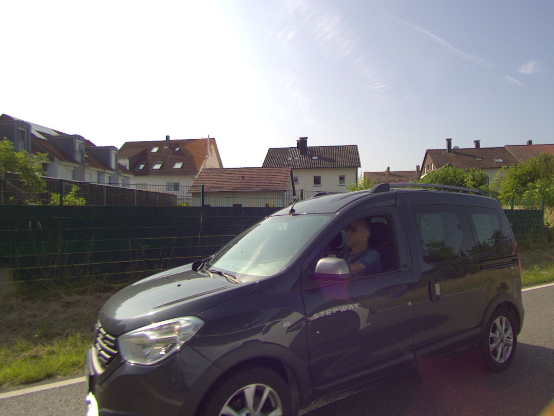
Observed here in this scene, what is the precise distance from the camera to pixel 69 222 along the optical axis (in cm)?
604

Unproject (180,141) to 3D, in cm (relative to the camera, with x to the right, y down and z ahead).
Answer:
(-1468, -969, 5252)

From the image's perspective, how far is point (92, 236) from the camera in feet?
20.1

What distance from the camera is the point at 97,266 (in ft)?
20.3

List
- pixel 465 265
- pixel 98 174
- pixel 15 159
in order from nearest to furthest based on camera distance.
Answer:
pixel 465 265
pixel 15 159
pixel 98 174

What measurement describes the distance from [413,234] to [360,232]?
94 cm

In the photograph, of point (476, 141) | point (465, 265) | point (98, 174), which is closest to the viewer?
point (465, 265)

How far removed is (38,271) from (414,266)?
5.90 meters

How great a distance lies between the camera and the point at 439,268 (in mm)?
2993

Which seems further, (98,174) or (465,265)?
(98,174)

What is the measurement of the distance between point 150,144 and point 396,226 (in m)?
55.0

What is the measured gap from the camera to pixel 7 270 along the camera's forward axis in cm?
547

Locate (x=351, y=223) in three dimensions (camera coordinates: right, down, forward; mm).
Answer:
(781, 149, 3528)

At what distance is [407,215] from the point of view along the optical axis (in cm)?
310

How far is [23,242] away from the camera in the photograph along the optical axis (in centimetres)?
569

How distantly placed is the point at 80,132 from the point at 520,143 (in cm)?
5674

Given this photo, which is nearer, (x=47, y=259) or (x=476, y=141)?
(x=47, y=259)

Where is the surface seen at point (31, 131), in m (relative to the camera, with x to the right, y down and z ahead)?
(-22.11, -6.56, 31.10)

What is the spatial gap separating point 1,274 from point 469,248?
6682 millimetres

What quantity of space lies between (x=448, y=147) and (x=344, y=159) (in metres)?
18.1

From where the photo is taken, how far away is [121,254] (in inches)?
252

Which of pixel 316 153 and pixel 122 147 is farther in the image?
pixel 122 147

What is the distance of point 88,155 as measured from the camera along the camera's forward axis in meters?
35.6
